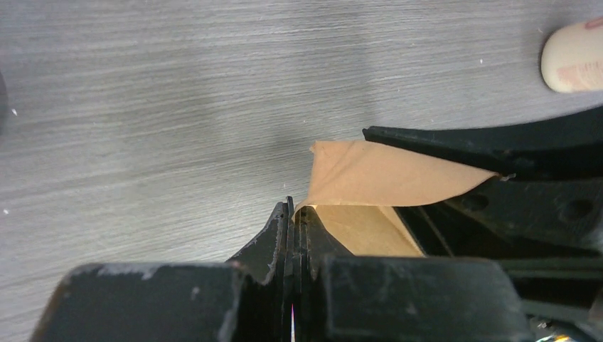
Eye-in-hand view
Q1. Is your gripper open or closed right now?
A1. Closed, or nearly so.

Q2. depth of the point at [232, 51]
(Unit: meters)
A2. 0.259m

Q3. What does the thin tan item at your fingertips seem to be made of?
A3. It seems to be made of paper.

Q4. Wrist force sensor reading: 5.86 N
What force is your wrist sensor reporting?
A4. My wrist force sensor reports 5.86 N.

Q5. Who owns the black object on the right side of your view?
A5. I can't tell from the photo.

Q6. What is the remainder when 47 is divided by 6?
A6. The remainder is 5.

